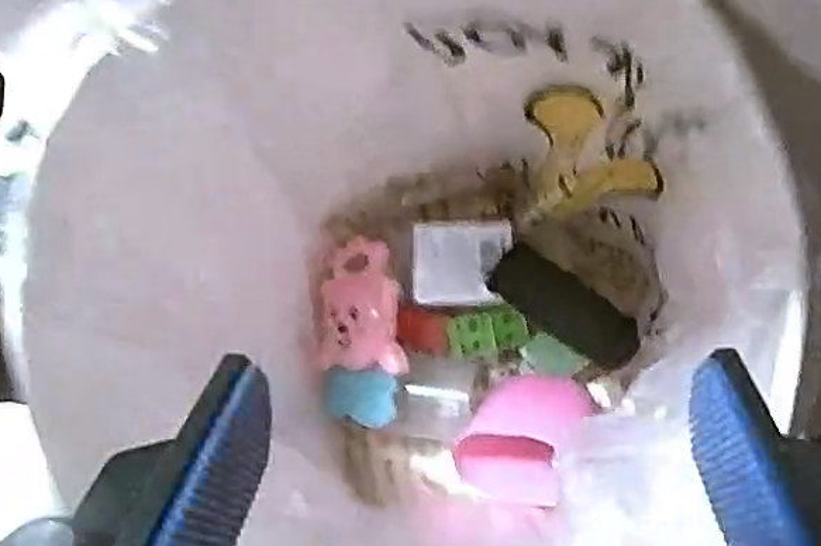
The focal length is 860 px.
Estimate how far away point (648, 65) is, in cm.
28.0
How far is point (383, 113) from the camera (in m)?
0.390
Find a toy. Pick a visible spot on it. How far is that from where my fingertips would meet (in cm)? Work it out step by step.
Where the fingertips would meet: at (496, 396), depth ≈ 12.9 cm
Toy: at (355, 280), depth ≈ 45.4 cm
Forward = object depth − fingertip depth = 45.4 − 12.9 = 32.5 cm
Right of the fingertips ≈ -7.3 cm
Down from the fingertips ≈ 2.8 cm
Distance = √(forward² + right² + down²) = √(32.5² + (-7.3)² + 2.8²) = 33.4 cm
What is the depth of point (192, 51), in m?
0.272
